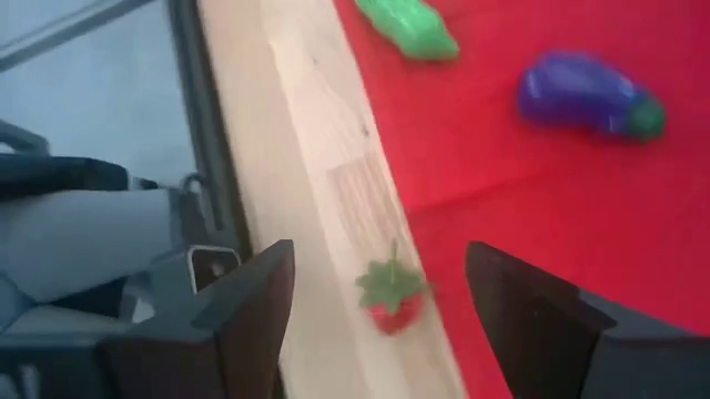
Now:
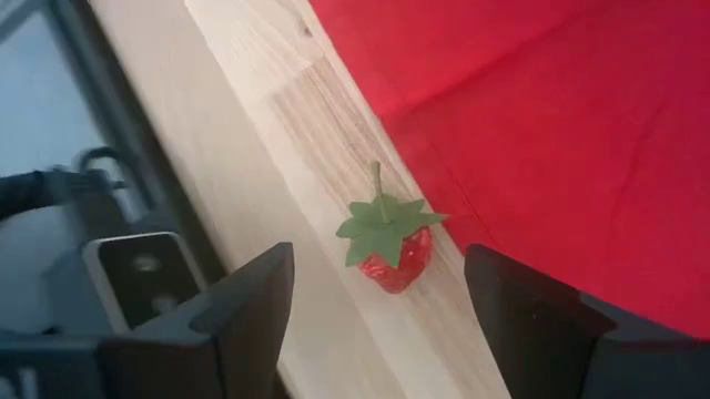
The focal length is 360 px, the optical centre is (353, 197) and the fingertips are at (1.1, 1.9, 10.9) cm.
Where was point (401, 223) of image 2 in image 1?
[402, 286]
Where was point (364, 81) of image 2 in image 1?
[399, 178]
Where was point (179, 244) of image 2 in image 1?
[238, 261]
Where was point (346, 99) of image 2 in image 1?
[383, 187]
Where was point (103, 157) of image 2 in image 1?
[195, 181]
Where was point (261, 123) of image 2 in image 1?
[317, 189]
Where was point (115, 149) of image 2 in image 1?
[203, 175]
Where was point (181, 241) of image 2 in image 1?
[239, 259]
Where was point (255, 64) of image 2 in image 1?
[323, 145]
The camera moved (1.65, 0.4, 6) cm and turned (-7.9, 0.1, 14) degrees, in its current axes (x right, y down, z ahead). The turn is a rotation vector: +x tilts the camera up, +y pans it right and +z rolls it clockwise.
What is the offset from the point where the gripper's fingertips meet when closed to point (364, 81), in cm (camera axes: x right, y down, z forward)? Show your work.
Same point in image 1: (399, 178)
Lens distortion: small
With the camera's turn undone = (399, 178) rotated by (7.9, -0.1, -14) degrees = (387, 117)
Shift in y = 117 - 81 = 36 px
Pixels from centre = 117 - 197 = -80 px
Depth = (focal length * move down - pixels from centre * move ahead) / shift = (360 * 0.4 - (-80) * 6) / 36 = (144 - (-480)) / 36 = 624 / 36 = 17.3 cm
Right of the camera = (x - centre x) * depth / focal length = (364 - 353) * 17.3 / 360 = 0.5 cm
Down from the camera = (y - centre y) * depth / focal length = (81 - 197) * 17.3 / 360 = -5.6 cm
From the fingertips = (right, down, depth) - fingertips = (0.5, -5.6, 17.3) - (1.1, 1.9, 10.9) = (-0.6, -7.5, 6.4) cm
Between the fingers? no
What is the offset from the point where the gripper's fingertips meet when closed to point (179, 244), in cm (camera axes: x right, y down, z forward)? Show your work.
Same point in image 1: (238, 261)
Lens distortion: small
With the camera's turn undone = (238, 261) rotated by (7.9, -0.1, -14) degrees = (252, 237)
Shift in x = 252 - 179 = 73 px
Pixels from centre = 252 - 353 = -101 px
Depth = (focal length * move right - pixels from centre * move ahead) / shift = (360 * 1.65 - (-101) * 6) / 73 = (594 - (-606)) / 73 = 1200 / 73 = 16.4 cm
Right of the camera = (x - centre x) * depth / focal length = (179 - 353) * 16.4 / 360 = -7.9 cm
Down from the camera = (y - centre y) * depth / focal length = (244 - 197) * 16.4 / 360 = 2.1 cm
From the fingertips = (right, down, depth) - fingertips = (-7.9, 2.1, 16.4) - (1.1, 1.9, 10.9) = (-9.0, 0.2, 5.5) cm
Between the fingers? no
